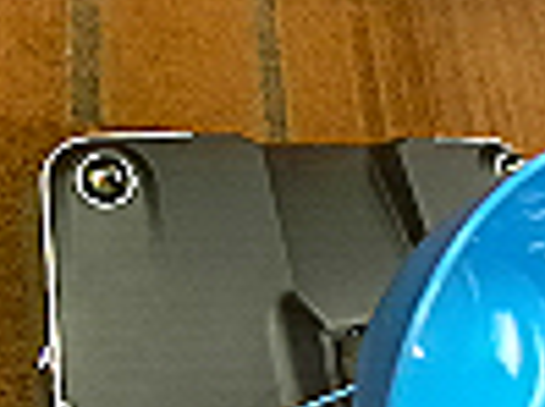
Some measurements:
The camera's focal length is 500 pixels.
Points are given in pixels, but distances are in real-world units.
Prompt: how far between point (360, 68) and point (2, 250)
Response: 0.76 m

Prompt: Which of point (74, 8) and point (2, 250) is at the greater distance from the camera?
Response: point (74, 8)

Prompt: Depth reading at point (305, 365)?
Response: 0.47 m

